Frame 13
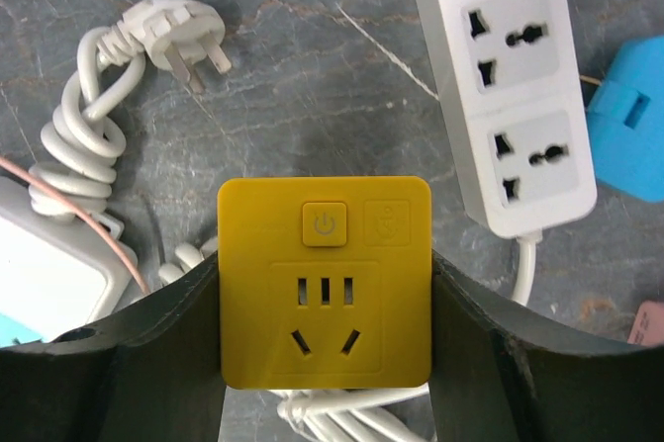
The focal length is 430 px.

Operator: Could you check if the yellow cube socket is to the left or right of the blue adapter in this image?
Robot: Left
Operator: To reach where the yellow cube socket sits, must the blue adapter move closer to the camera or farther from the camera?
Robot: Closer
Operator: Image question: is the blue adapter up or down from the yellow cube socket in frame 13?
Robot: Up
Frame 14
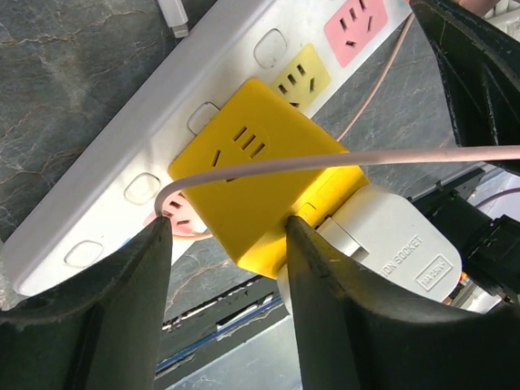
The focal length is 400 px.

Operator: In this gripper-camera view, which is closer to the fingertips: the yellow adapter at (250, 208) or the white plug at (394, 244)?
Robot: The yellow adapter
